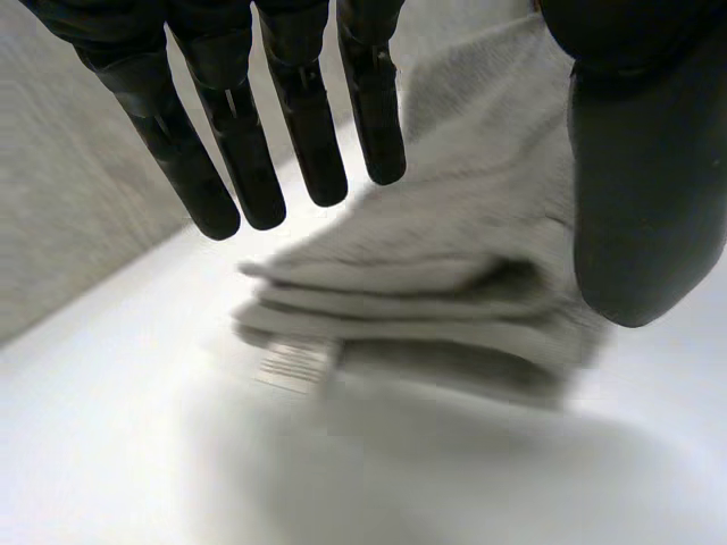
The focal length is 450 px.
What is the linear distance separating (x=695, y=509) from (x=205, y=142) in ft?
2.260

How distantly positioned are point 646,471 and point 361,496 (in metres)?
0.114

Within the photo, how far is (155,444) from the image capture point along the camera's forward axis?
0.255 m

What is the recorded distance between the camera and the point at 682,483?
160mm

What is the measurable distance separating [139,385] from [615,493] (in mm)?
292

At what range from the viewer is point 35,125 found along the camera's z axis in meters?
0.534

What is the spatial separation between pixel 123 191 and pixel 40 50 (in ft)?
0.597

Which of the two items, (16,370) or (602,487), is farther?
(16,370)

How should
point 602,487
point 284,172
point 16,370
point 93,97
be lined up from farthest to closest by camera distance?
point 284,172 > point 93,97 > point 16,370 > point 602,487

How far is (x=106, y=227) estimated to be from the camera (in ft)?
1.945

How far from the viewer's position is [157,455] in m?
0.247

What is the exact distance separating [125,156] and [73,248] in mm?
140

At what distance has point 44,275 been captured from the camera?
0.552 m

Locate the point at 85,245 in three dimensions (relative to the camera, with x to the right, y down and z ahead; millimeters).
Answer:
(-365, -40, 579)

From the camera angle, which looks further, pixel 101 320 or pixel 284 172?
pixel 284 172

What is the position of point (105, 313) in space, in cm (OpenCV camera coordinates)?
(-27.6, 4.0, 47.0)

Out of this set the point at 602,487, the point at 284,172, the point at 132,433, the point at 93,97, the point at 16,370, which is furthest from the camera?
the point at 284,172

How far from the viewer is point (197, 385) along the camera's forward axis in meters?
0.292

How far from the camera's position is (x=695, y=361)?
202 millimetres

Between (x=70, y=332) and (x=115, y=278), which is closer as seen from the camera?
(x=70, y=332)

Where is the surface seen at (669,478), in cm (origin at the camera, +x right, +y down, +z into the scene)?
(11.3, 7.5, 16.3)

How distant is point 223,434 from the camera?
0.247 meters
